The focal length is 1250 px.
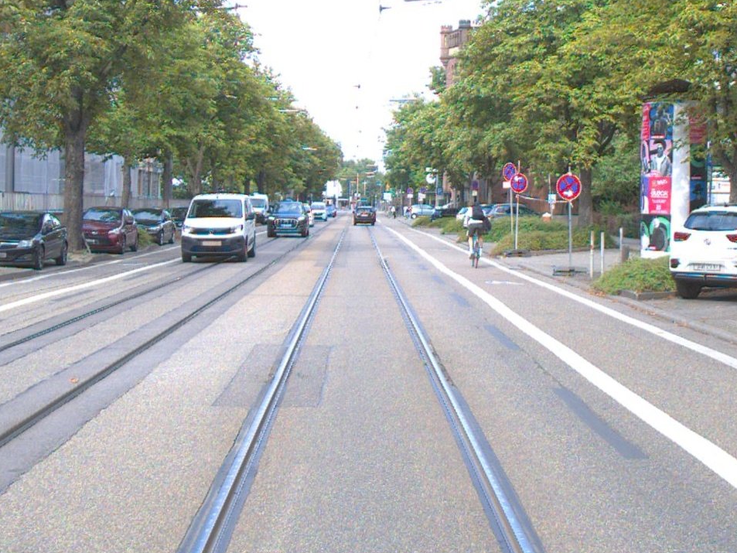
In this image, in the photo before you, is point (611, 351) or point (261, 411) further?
point (611, 351)

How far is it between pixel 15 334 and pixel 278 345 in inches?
133

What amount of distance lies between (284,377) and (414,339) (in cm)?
338

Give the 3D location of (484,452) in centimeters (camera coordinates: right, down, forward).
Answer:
(73, 106, 794)

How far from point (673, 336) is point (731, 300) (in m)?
5.98

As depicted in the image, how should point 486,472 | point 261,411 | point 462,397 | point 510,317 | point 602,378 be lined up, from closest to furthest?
point 486,472
point 261,411
point 462,397
point 602,378
point 510,317

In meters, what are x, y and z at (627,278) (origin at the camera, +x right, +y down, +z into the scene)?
(4.84, 0.04, 23.36)

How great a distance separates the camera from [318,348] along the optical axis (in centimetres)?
1347

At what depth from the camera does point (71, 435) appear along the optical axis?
27.2 feet

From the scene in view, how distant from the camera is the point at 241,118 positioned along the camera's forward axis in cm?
7784

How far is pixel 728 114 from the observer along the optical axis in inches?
1039

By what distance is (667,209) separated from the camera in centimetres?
2921

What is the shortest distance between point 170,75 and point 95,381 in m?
36.8

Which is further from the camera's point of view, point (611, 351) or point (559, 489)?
point (611, 351)

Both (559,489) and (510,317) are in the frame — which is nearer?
(559,489)

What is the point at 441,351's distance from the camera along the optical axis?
44.1 ft

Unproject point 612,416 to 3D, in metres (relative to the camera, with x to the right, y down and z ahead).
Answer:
(1.84, 1.00, 9.46)

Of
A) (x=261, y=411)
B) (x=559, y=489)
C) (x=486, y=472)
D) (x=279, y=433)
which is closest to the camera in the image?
(x=559, y=489)

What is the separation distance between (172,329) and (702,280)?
1067 centimetres

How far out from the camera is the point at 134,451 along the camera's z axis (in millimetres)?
7823

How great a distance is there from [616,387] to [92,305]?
33.8 ft

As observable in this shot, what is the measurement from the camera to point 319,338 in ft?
47.7

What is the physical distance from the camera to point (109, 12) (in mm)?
35180
